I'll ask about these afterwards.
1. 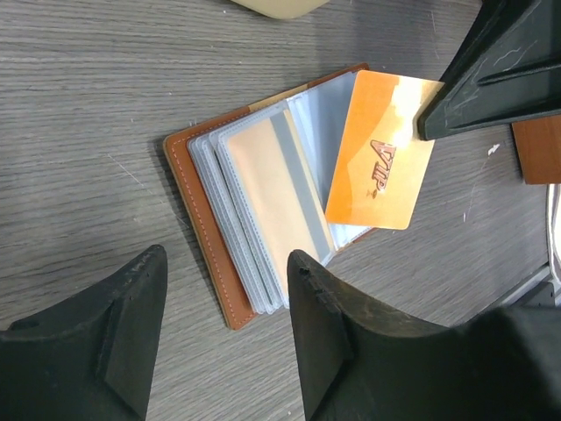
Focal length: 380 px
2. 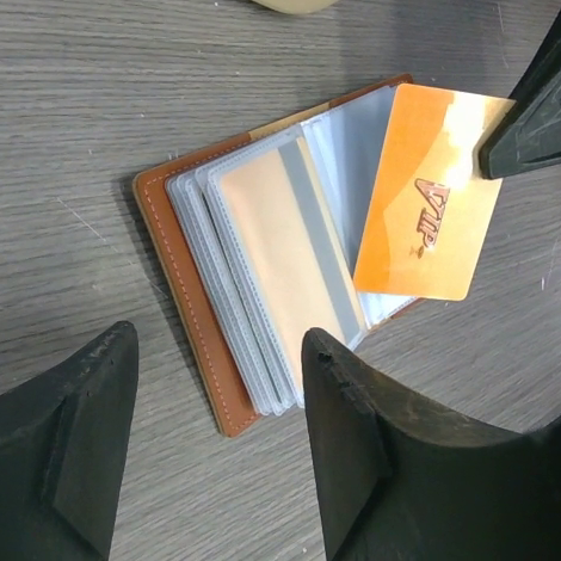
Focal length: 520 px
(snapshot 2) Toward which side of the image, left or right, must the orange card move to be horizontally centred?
Left
